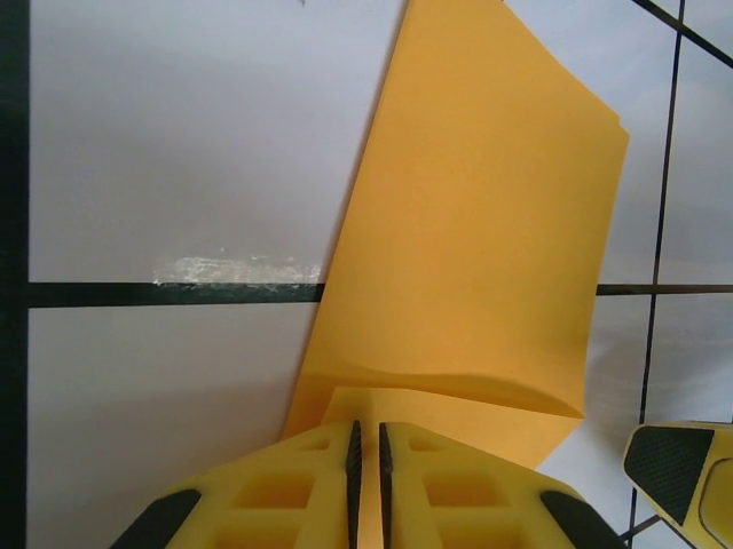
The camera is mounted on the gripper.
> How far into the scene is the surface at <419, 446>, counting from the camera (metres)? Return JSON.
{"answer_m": 0.080}
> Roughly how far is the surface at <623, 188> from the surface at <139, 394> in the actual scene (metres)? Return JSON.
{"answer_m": 0.161}
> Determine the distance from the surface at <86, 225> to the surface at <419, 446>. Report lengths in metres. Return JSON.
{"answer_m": 0.067}
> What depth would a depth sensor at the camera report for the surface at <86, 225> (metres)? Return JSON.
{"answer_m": 0.072}
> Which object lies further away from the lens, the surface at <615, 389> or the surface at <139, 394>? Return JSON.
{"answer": "surface at <615, 389>"}
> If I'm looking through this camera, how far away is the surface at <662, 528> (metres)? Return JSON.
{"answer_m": 0.198}
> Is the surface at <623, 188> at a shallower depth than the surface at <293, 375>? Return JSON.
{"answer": false}
